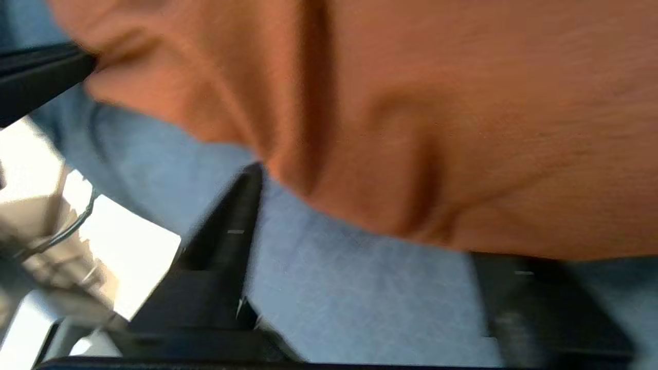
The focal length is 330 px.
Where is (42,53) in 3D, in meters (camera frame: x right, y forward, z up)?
(-0.162, 0.184, 0.074)

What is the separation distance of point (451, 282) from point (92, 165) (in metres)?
0.241

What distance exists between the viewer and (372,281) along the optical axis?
0.137 meters

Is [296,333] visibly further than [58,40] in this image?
No

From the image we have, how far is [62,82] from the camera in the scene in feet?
0.624

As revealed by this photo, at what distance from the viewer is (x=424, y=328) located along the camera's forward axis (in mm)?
129

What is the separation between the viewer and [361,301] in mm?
140

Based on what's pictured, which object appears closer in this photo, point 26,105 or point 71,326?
point 26,105

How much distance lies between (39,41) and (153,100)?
0.552ft

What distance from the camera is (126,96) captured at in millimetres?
157

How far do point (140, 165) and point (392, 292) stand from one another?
6.52 inches

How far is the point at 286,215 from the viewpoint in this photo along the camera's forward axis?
0.154 m

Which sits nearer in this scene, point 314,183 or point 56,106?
point 314,183

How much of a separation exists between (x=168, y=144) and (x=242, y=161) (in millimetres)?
55

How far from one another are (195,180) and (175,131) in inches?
1.19

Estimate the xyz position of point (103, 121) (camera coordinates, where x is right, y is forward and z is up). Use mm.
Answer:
(-145, 209, 41)

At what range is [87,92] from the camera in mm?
206

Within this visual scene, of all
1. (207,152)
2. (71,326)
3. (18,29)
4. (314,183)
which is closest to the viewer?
(314,183)

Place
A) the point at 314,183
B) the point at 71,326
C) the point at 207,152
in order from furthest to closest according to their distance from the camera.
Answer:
the point at 71,326 → the point at 207,152 → the point at 314,183

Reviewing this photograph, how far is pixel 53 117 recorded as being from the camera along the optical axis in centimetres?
24.3

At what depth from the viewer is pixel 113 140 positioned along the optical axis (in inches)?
8.18

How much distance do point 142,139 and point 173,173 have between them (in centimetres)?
3.2

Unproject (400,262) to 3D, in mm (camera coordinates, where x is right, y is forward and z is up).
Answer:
(28, 132, -31)
